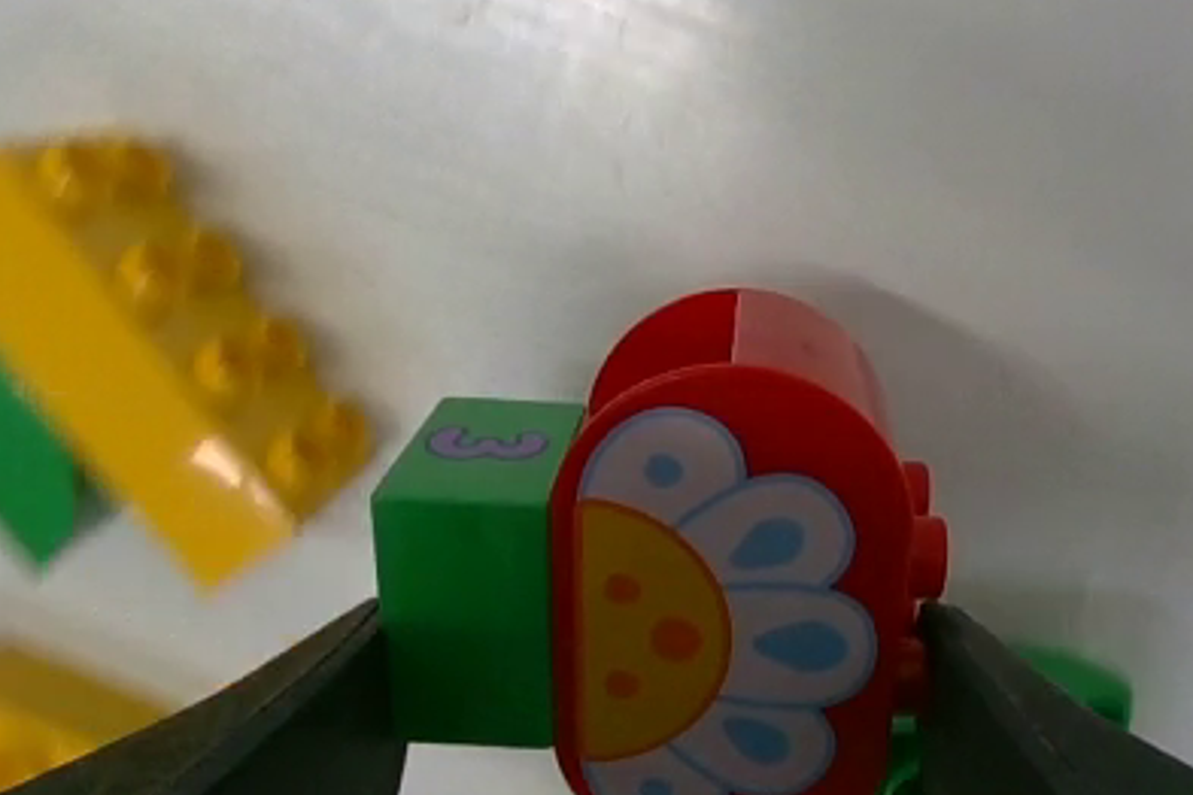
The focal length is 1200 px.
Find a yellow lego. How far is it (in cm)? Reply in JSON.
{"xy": [62, 247], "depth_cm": 15.2}
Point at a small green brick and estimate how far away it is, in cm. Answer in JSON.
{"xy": [459, 511], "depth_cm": 12.5}
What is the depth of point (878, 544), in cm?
12.3
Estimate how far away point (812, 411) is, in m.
0.118
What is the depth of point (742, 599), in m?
0.126
